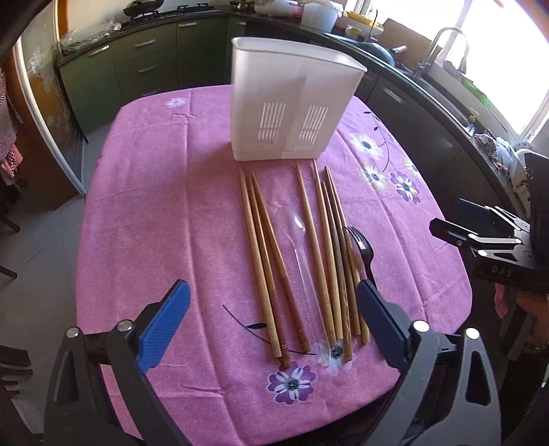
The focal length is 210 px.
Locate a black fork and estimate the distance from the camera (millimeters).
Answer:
[360,244], 238 millimeters

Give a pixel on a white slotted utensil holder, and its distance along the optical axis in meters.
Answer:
[295,103], 0.202 meters

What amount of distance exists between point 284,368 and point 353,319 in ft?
0.295

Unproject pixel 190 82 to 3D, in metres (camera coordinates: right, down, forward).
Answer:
(-0.669, -1.167, 1.339)

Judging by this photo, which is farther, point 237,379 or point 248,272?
point 248,272

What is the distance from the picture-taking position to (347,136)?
35.2cm

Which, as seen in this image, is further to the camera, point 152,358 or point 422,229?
point 422,229

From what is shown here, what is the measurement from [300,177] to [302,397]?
10.35 inches

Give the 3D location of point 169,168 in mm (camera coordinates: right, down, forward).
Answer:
(-138, -75, 252)

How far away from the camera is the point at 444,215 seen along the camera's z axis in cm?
60.8

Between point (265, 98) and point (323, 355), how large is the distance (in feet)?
0.884

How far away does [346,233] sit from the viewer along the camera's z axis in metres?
0.246

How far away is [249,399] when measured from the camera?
148 millimetres

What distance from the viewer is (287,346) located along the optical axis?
17.8 cm

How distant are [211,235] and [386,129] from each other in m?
0.452

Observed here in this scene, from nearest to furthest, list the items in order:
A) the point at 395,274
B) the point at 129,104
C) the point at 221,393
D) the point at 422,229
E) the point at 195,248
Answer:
the point at 221,393, the point at 195,248, the point at 395,274, the point at 422,229, the point at 129,104

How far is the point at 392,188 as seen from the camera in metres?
0.309

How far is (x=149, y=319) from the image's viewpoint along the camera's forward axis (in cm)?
7.2

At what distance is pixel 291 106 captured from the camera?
20.6 cm

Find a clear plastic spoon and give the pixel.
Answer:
[302, 247]
